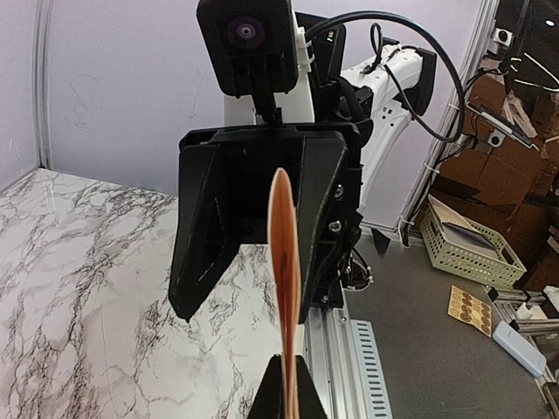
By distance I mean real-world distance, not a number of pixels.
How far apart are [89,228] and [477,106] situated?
2.777 feet

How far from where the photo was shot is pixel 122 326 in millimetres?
337

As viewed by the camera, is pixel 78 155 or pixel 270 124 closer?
pixel 270 124

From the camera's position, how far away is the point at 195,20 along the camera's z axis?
51.1 cm

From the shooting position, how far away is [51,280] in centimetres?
35.2

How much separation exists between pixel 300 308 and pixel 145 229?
0.502 metres

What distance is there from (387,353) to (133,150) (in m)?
0.699

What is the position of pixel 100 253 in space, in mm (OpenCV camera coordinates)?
(-313, 64, 432)

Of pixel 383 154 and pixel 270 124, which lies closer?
pixel 270 124

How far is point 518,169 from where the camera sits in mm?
1823

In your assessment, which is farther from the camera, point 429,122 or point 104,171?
point 104,171

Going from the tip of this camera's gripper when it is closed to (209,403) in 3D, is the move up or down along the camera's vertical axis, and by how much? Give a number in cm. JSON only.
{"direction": "down", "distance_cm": 16.4}

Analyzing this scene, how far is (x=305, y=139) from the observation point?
13.9cm

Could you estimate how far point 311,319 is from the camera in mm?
440

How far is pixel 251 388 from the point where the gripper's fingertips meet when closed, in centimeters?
27.8

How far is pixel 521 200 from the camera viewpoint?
1956mm

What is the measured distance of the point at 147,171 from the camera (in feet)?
2.231

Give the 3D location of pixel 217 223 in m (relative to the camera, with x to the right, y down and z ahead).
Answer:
(-0.034, 0.004, 0.145)

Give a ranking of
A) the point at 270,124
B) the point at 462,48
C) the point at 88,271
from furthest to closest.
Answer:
the point at 462,48, the point at 88,271, the point at 270,124

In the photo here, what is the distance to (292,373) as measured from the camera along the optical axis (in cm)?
7.8

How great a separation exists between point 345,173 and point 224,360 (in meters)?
0.309

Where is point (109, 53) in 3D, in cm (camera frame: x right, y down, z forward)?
(-40.7, -37.6, 53.0)

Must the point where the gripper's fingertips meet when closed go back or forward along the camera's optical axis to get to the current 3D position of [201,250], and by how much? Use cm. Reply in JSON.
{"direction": "forward", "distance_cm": 3.3}

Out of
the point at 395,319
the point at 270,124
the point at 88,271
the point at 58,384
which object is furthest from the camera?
the point at 395,319

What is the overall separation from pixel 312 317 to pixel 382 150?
28.3 cm

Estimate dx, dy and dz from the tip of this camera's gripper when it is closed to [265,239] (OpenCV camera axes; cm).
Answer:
(-1.3, -3.9, 8.1)

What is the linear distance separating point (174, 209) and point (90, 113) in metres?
0.353
